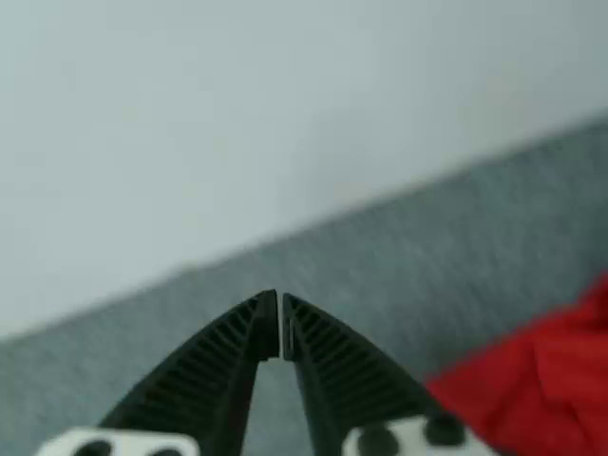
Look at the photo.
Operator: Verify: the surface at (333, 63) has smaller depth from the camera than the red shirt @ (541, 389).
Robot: nope
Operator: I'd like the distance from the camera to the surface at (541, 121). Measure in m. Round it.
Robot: It's 0.58m away.
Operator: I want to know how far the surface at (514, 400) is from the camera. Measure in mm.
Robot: That's 354mm.
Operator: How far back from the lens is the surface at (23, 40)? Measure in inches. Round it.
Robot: Somewhere near 14in.
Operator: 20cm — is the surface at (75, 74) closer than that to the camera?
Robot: nope
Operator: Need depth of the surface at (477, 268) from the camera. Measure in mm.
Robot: About 455mm.
